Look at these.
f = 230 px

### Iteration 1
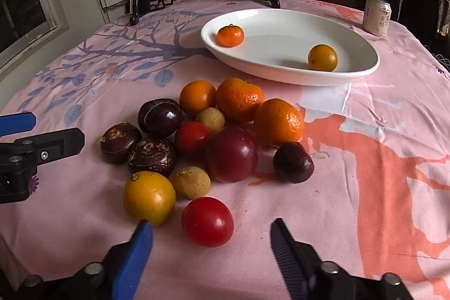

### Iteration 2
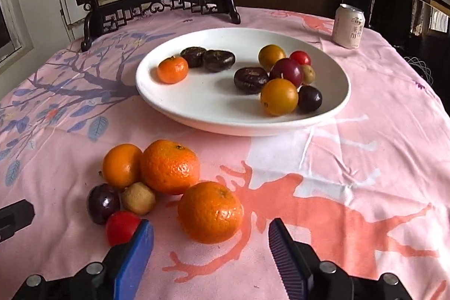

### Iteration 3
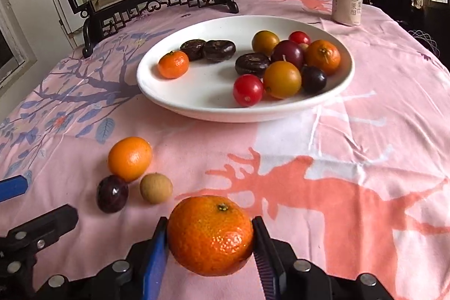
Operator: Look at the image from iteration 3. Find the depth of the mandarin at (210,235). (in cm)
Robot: Approx. 9.7cm.
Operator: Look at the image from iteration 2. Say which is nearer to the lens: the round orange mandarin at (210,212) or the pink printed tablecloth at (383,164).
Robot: The round orange mandarin.
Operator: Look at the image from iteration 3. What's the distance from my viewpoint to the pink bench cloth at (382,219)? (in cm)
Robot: Approx. 12.7cm.
